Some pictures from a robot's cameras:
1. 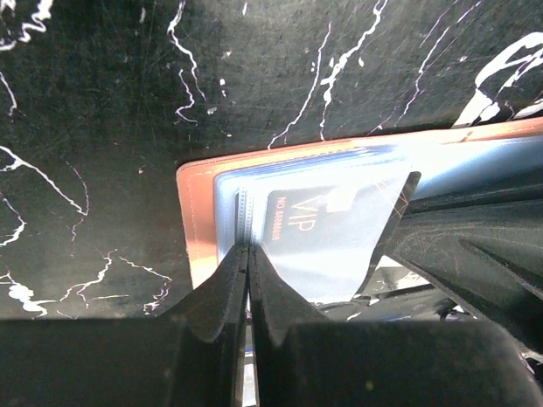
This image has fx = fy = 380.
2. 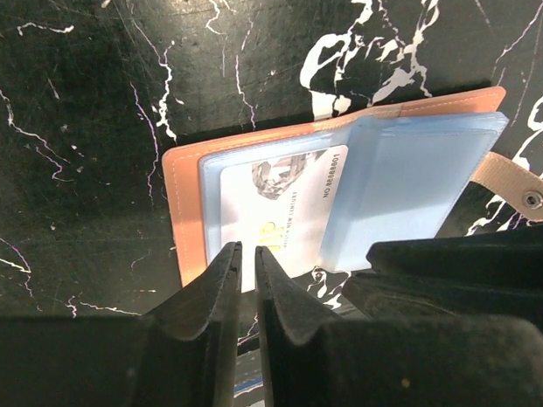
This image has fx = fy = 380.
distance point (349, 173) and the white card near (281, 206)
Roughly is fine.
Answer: 3 centimetres
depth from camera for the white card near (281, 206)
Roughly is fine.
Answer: 17 centimetres
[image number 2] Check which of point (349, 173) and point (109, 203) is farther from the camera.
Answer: point (349, 173)
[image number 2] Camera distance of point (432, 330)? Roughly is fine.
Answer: 3 centimetres
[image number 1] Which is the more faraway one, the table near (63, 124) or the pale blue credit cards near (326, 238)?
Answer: the pale blue credit cards
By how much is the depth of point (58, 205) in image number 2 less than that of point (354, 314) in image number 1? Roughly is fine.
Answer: 22 centimetres
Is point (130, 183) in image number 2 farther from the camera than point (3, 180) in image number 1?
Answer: yes
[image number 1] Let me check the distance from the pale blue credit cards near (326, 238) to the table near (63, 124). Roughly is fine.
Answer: 10 centimetres
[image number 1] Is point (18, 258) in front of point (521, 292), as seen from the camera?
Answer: yes
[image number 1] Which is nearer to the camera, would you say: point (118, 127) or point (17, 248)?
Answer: point (118, 127)
